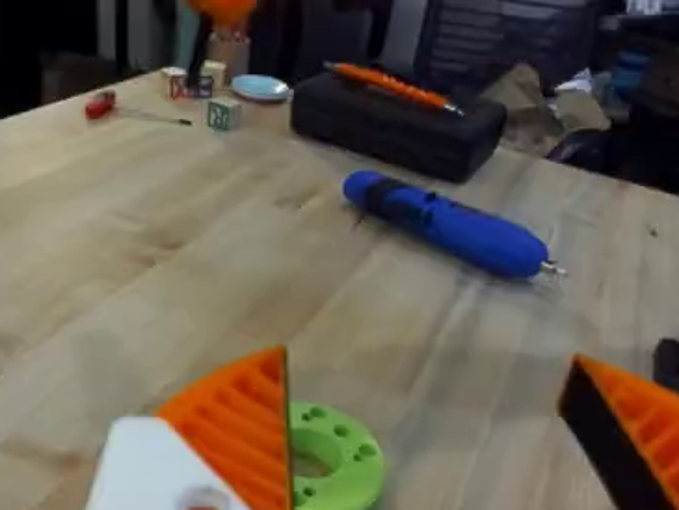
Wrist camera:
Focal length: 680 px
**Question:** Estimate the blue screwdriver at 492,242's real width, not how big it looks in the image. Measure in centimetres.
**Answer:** The estimated width of the blue screwdriver at 492,242 is 4.3 cm.

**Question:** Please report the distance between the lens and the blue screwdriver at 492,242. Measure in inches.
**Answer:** In camera coordinates, the blue screwdriver at 492,242 has a depth of 23.1 in.

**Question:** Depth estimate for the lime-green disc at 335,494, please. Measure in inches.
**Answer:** Along the camera's viewing axis, the lime-green disc at 335,494 is 13.7 in out.

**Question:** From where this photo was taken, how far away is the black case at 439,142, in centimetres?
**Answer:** The black case at 439,142 sits 75.2 cm from the camera.

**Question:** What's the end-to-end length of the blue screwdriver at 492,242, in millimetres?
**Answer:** Lengthwise, the blue screwdriver at 492,242 comes in at around 219 mm.

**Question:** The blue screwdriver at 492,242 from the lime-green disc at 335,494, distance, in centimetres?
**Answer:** Straight-line distance, the blue screwdriver at 492,242 to the lime-green disc at 335,494: 33.0 cm.

